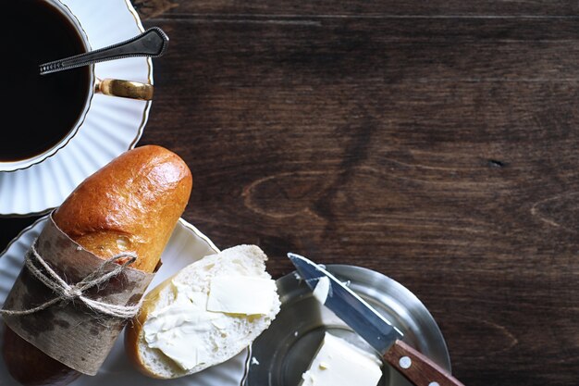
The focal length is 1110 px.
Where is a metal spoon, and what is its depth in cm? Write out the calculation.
Location: (115, 52)
Edge pixels: (40, 69), (168, 38)
Span in the image = sqrt((168 - 40)^2 + (69 - 38)^2) = 132 px
True span ≈ 6.7 cm
Depth = focal length * true span / span in the image = 1110 * 6.7 / 132 = 56.3 cm
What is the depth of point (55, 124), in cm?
57.4
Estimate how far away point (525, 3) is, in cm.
64.7
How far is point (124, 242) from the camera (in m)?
0.56
